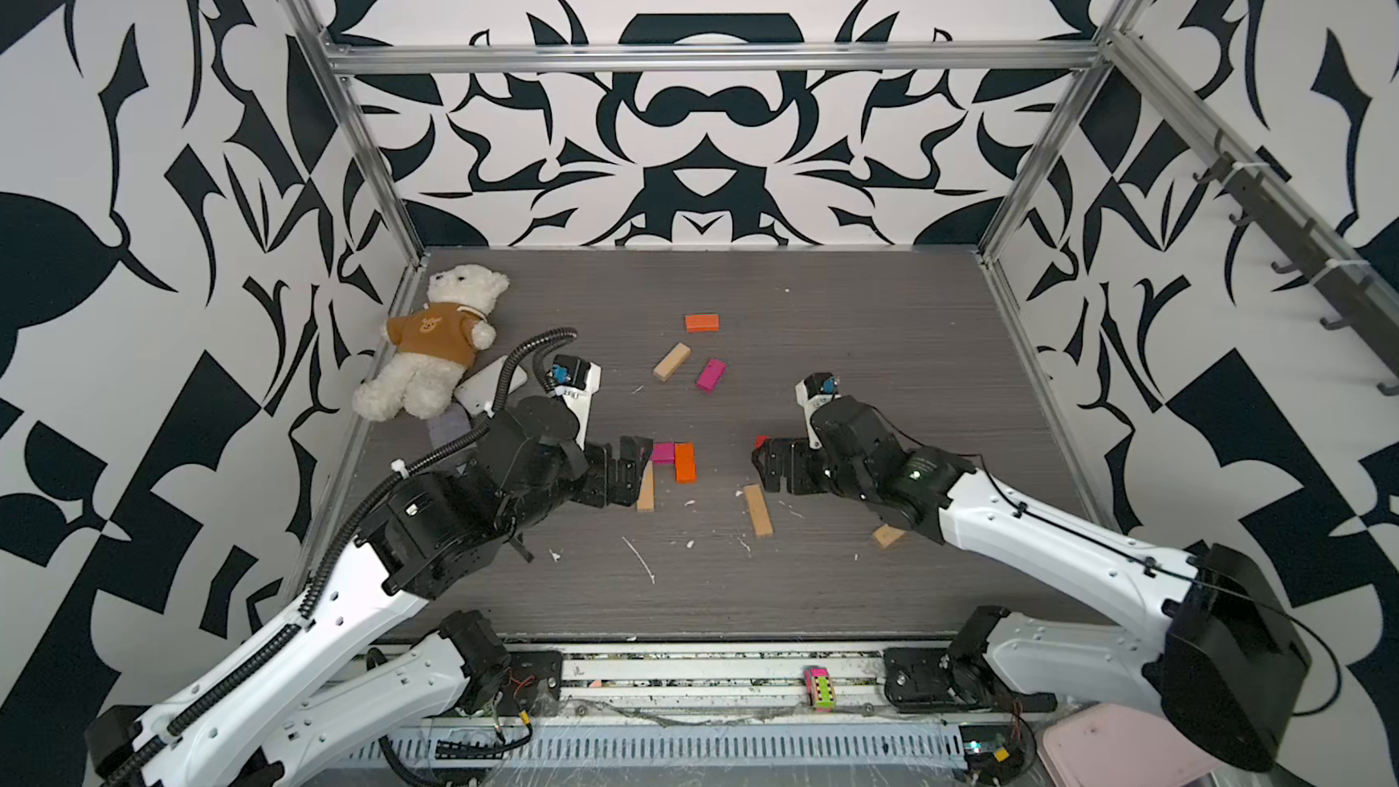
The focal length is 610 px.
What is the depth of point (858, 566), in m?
0.85
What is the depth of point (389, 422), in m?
0.95
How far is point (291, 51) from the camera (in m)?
0.89
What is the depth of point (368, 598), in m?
0.43
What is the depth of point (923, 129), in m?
1.08
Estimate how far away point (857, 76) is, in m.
1.00
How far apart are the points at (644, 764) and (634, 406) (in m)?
0.48
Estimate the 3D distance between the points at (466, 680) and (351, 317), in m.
0.64
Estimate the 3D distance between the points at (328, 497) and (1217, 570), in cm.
107.7
